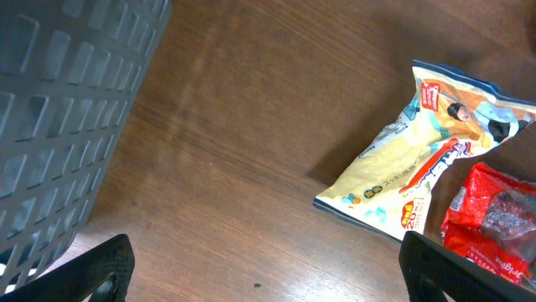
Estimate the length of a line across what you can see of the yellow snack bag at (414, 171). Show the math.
Physical size ≈ 17.4 cm
Edges: (375, 227), (481, 80)
Apparent size = √((481 − 375)² + (227 − 80)²) = 181 px
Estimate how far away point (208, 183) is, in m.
0.320
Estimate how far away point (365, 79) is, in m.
0.311
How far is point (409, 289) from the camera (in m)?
0.090
